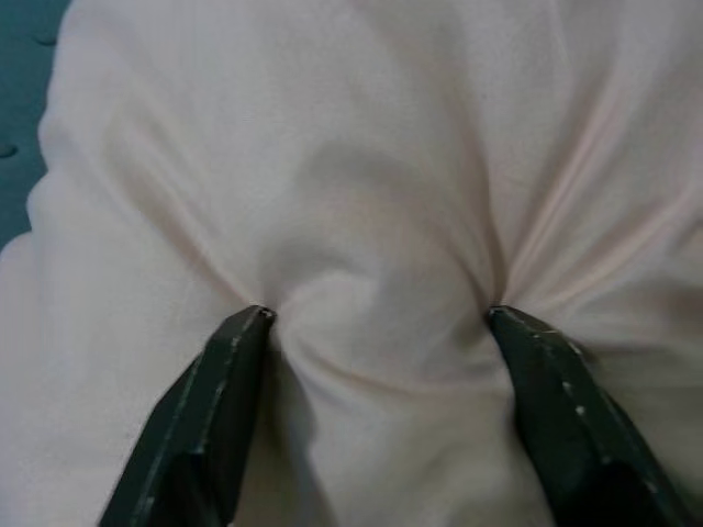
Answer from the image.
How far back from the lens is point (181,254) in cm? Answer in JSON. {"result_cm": 10.9}
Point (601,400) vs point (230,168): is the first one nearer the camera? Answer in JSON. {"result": true}
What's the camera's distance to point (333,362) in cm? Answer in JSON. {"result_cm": 9.1}
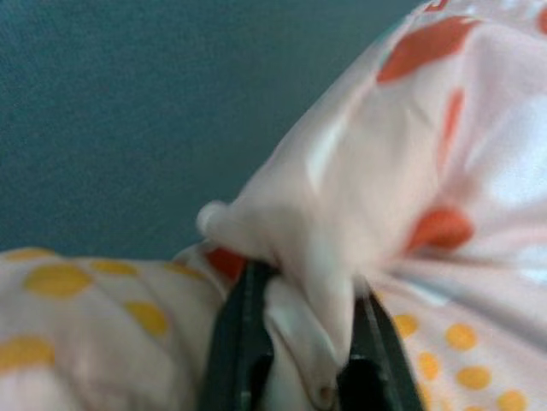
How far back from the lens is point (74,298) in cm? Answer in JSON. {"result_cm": 7.6}
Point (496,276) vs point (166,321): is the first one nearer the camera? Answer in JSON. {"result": false}
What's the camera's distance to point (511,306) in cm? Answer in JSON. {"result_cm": 10.8}
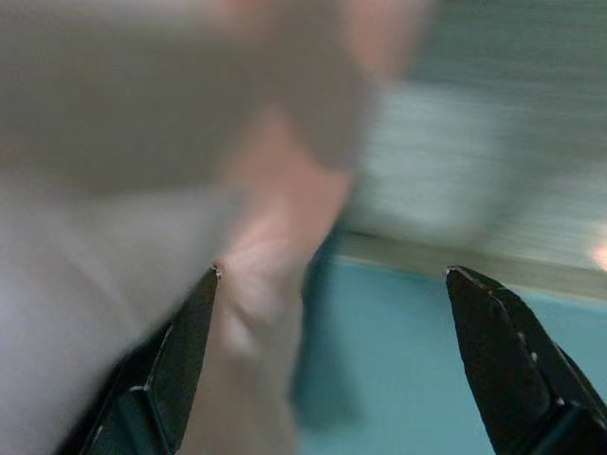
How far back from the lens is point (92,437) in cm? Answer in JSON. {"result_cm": 6.9}
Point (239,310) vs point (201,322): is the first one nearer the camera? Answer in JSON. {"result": false}
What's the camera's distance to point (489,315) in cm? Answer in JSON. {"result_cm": 8.4}
